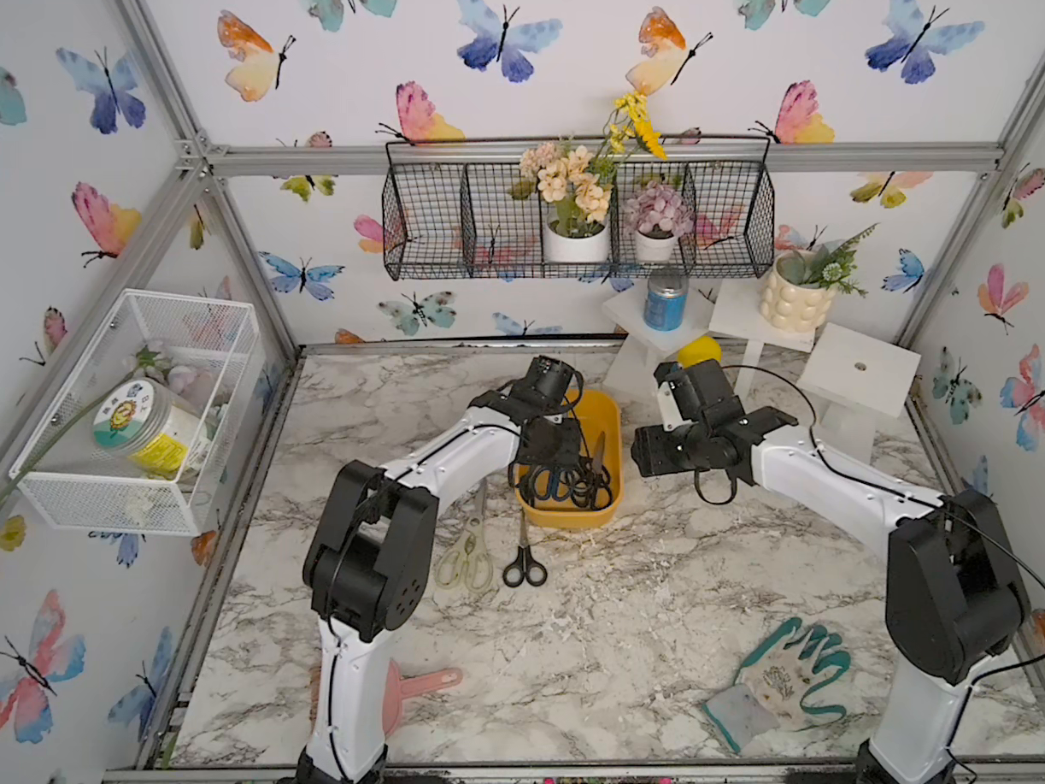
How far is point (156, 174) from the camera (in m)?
0.906
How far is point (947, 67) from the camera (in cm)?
87.2
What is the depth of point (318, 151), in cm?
96.1
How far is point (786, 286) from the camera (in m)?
0.887
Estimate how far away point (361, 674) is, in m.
0.584
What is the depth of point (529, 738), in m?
0.809
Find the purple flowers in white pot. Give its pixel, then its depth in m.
(656, 215), 0.897 m
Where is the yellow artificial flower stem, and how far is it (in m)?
(632, 120), 0.833 m
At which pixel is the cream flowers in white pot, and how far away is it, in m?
(574, 188), 0.823 m
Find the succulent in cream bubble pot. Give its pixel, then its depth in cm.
(801, 287), 87.9 cm
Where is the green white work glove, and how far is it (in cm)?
(771, 689), 82.8 cm
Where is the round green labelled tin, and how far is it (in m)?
(156, 427), 0.644 m
